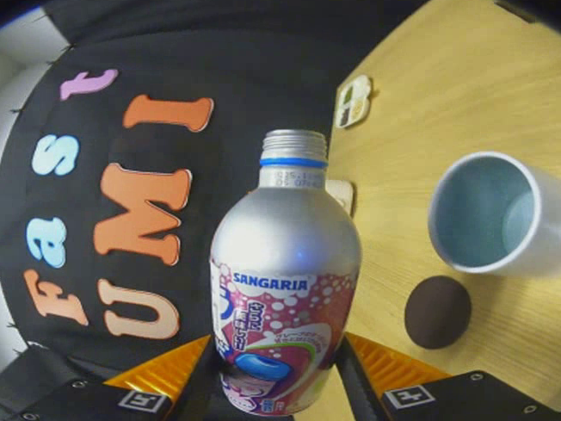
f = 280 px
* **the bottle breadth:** 5.8 centimeters
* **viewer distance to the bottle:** 9.5 centimeters
